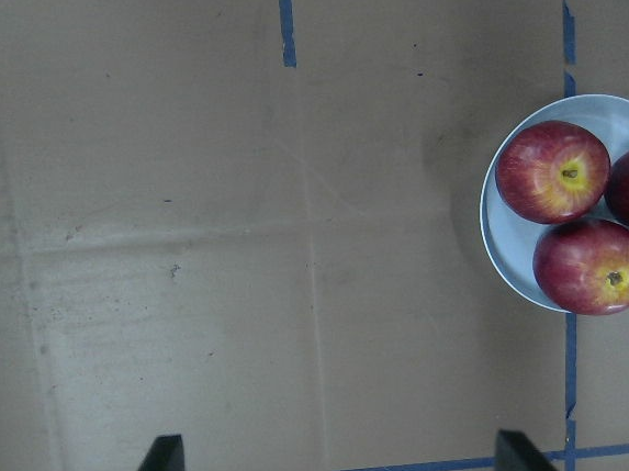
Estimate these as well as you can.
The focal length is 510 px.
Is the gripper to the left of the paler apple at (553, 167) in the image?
yes
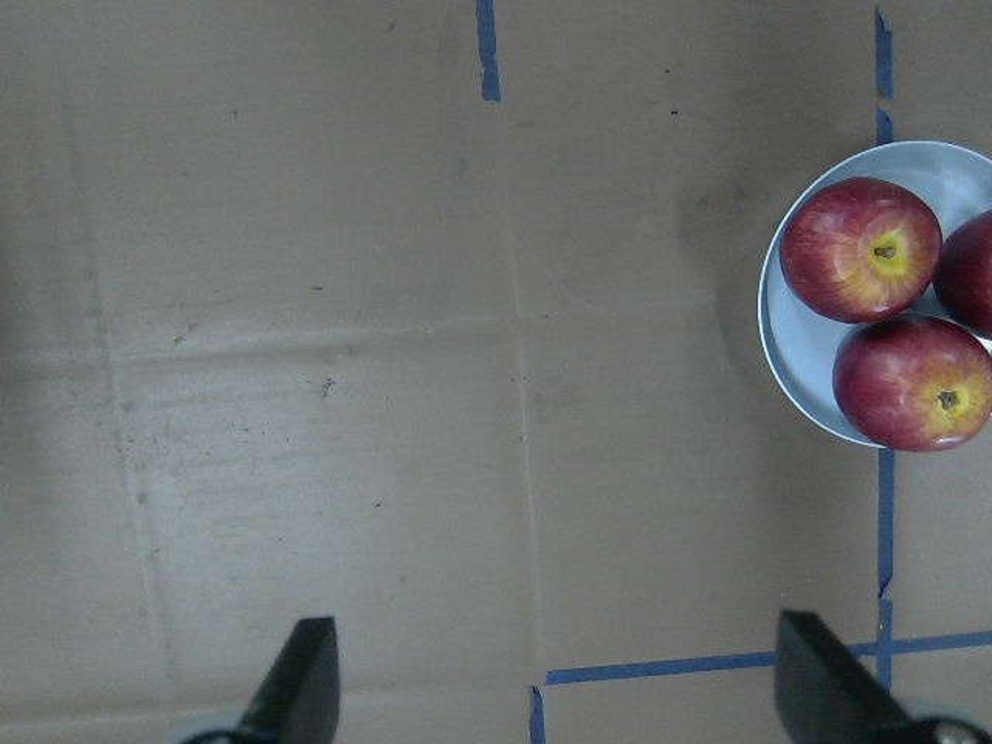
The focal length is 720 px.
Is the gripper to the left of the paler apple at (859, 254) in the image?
yes
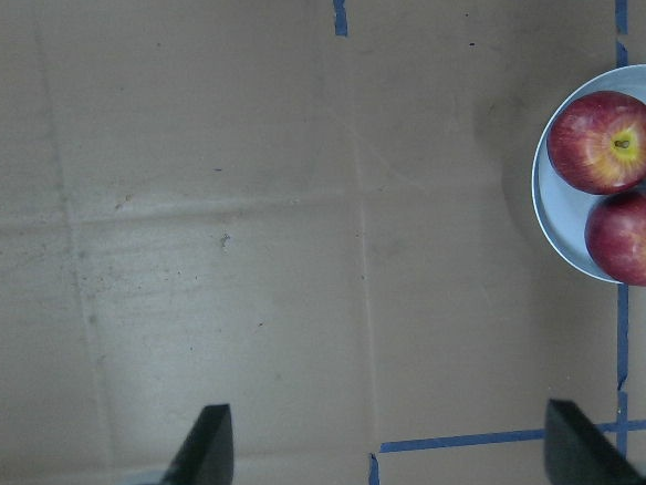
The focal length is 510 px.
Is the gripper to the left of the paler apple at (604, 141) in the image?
yes
